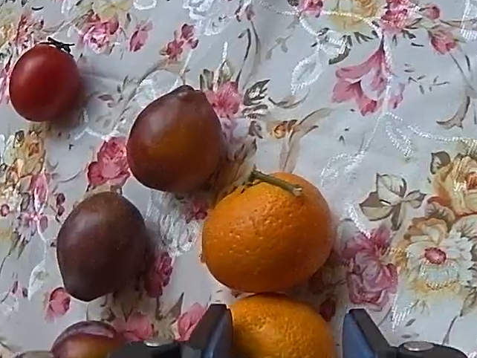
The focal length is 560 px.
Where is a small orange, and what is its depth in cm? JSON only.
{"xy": [267, 236], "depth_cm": 16.3}
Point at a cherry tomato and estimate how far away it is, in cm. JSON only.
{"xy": [44, 79], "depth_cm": 22.1}
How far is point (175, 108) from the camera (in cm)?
18.8
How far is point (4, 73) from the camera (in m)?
0.261
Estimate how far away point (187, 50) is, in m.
0.228
